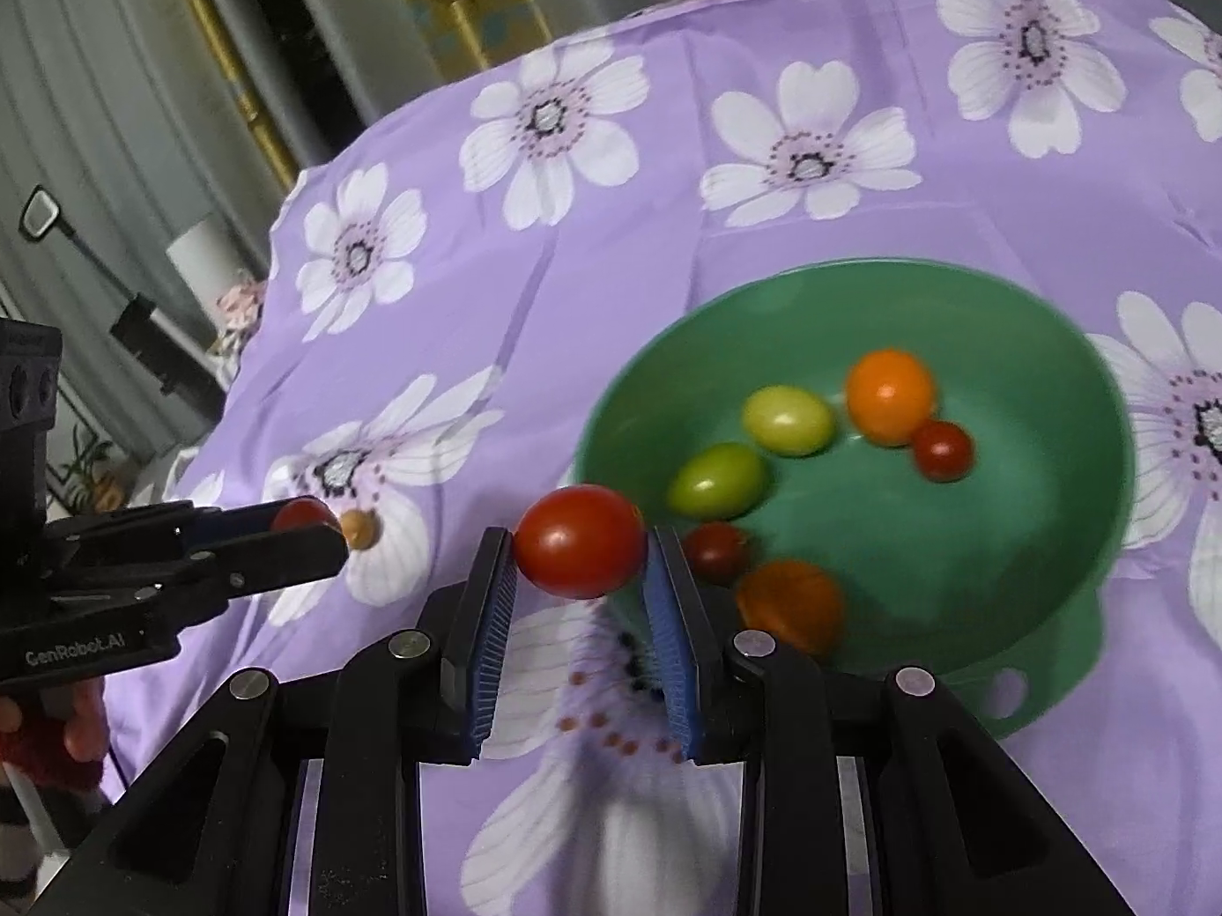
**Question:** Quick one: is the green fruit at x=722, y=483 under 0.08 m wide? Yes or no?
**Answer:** yes

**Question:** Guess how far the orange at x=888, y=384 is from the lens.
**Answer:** 0.215 m

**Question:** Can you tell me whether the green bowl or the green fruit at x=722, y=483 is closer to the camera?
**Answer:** the green bowl

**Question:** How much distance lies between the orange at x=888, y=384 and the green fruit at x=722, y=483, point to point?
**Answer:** 0.089 m

